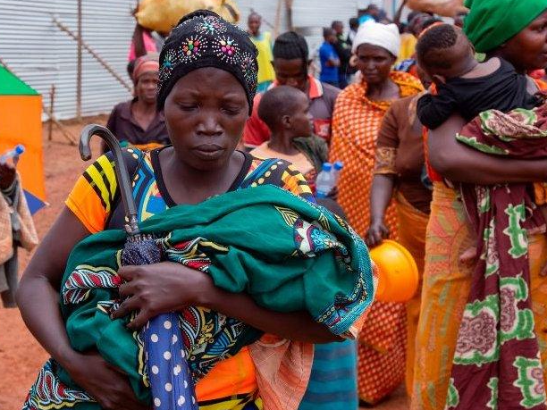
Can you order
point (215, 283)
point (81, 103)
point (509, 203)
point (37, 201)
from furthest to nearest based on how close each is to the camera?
point (81, 103) → point (37, 201) → point (509, 203) → point (215, 283)

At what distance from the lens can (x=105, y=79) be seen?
15677 mm

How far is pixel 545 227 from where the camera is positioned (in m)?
3.23

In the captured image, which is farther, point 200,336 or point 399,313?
point 399,313

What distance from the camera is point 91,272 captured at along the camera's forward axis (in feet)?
6.03

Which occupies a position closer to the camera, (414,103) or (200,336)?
(200,336)

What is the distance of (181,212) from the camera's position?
1.83 m

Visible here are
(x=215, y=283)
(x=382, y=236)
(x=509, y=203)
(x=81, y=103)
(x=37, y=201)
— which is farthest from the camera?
(x=81, y=103)

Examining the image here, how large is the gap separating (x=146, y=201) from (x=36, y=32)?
12459 mm

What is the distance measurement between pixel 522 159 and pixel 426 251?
58cm

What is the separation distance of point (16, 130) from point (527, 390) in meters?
3.18

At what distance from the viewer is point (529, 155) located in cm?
312

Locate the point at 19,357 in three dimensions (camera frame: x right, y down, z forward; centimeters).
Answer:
(-173, 104, 585)

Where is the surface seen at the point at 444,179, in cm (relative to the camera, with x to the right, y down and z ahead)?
(68, -10, 339)

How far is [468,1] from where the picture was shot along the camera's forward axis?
11.7 feet

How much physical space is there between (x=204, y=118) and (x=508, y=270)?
1.63m

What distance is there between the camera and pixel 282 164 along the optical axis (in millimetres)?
2105

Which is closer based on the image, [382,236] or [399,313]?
[382,236]

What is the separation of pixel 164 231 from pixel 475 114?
1.77m

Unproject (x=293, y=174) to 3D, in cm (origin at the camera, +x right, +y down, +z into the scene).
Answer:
(5, -7, 208)

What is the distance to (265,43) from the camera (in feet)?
36.3

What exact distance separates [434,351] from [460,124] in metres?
0.91

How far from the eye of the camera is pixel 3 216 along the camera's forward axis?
4.60m
